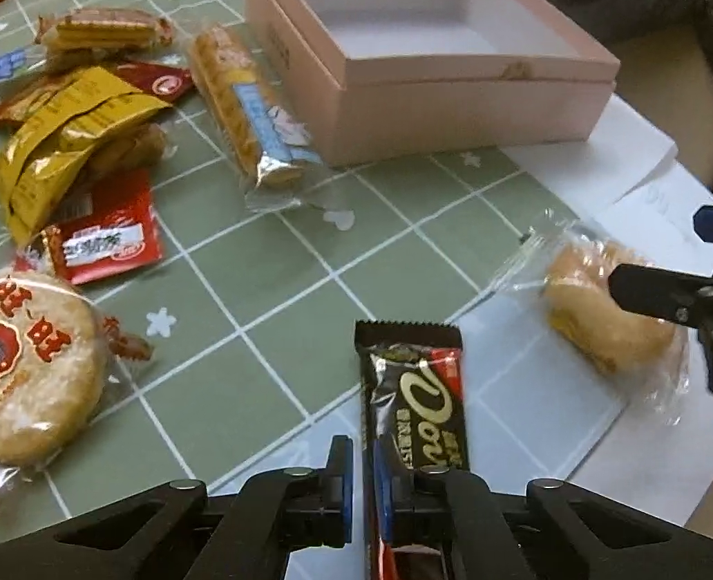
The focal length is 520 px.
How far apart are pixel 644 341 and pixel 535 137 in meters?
0.17

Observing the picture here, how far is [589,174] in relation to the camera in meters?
0.32

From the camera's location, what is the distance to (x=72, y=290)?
0.614 feet

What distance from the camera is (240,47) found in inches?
11.17

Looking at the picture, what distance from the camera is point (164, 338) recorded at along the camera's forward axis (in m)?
0.21

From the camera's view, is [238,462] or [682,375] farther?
[682,375]

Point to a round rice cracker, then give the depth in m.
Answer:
(17, 369), 0.166 m

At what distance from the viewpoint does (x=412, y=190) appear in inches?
10.84

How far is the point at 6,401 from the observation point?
6.24 inches

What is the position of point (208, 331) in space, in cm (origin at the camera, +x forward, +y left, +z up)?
(21.2, 6.2, -1.7)

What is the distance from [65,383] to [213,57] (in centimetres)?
20.6

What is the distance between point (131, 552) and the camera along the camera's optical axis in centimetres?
6.4

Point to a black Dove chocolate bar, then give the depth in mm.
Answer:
[416,395], 198 mm

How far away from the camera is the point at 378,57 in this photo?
0.23 m

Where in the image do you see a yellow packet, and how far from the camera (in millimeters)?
[74, 142], 218 millimeters

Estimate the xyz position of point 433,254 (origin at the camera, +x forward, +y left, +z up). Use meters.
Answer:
(0.252, -0.038, 0.017)

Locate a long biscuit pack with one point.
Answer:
[245,101]

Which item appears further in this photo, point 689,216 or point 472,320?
point 689,216

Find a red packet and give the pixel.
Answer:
(108, 238)

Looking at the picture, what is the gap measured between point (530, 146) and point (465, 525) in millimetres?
295

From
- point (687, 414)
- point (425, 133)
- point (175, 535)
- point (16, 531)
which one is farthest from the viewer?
point (425, 133)

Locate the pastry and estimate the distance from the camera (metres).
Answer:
(599,315), 0.216 metres

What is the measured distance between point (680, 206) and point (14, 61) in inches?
19.49
